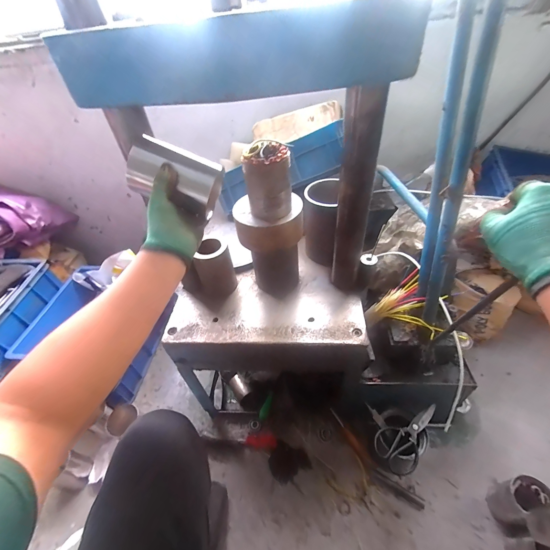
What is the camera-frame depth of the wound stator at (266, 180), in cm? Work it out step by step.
Edges: (264, 140), (269, 222)
Actual size parallel to the image plane ≈ 16.0 cm
Size in pixels = √((269 − 264)² + (222 − 140)²) = 82 px
Focal length ≈ 280 px
Depth = focal length × actual size / size in pixels = 280 × 16.0 / 82 = 54.6 cm
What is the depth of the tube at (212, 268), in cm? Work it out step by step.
Edges: (206, 238), (223, 298)
Actual size parallel to the image plane ≈ 15.3 cm
Size in pixels = √((223 − 206)² + (298 − 238)²) = 62 px
Depth = focal length × actual size / size in pixels = 280 × 15.3 / 62 = 69.1 cm
